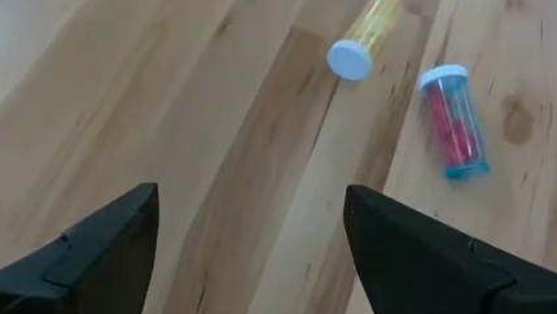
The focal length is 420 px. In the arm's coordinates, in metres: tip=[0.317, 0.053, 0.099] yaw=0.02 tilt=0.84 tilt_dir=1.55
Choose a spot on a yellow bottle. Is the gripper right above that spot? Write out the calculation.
Yellow bottle: pixel (355, 51)
Going straight down, the gripper lands at: (234, 277)
Error right in the image ≈ 0.070 m
Error up in the image ≈ 0.122 m
Image right, in the arm's axes = (cos(yaw), sin(yaw)) = (cos(0.02), sin(0.02)) = (1.000, 0.020)
Image up, in the arm's axes = (-sin(yaw), cos(yaw)) = (-0.020, 1.000)
Move = error right × image right + error up × image up = 0.070 × (1.000, 0.020) + 0.122 × (-0.020, 1.000) = (0.068, 0.123) m
Goal = tip + move = (0.317, 0.053) + (0.068, 0.123) = (0.385, 0.176) m
Length of the move = √(0.068² + 0.123²) = 0.141 m
Lined up (within 0.02 m)? 0.141 ≥ 0.02, so no
